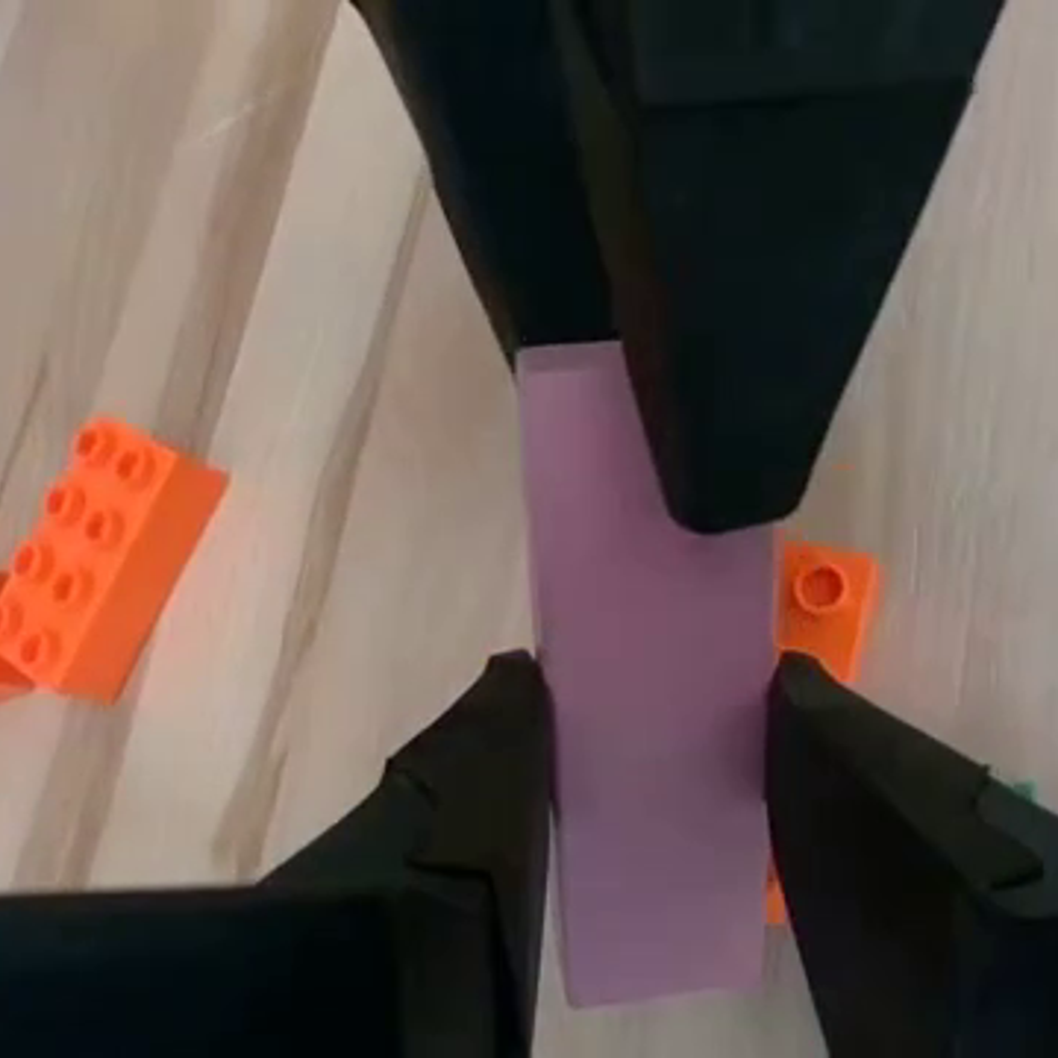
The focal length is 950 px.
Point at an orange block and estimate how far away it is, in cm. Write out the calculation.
Pixel: (66, 627)
Opposite edges: (37, 679), (159, 445)
Size in pixels = sqrt((159 - 37)^2 + (679 - 445)^2) = 264 px
Actual size ≈ 6.2 cm
Distance from the camera = focal length * actual size / size in pixels = 950 * 6.2 / 264 = 22.3 cm
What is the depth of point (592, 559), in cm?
9.3
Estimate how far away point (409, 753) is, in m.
0.079
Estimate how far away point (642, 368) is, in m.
0.077
